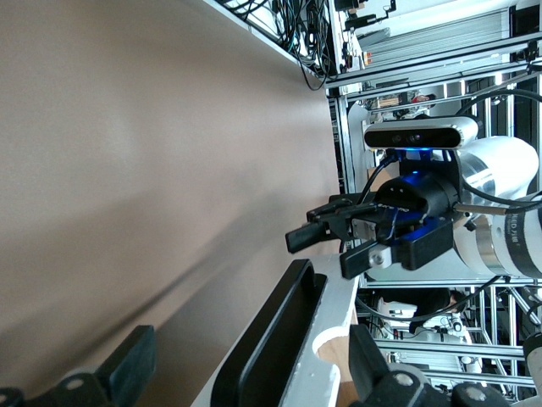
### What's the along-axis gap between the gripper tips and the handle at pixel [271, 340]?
3.7 centimetres

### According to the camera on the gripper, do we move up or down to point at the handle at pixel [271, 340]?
down

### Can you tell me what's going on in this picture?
A sideways view shows a smooth beige-brown surface, a white object with a long black piece on it, and a white and black robot arm in front of metal framing and cables.

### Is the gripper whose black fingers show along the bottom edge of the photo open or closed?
It is open, with its two fingers spread wide apart.

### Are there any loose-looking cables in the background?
Yes, a tangle of dark cables is visible near the top.

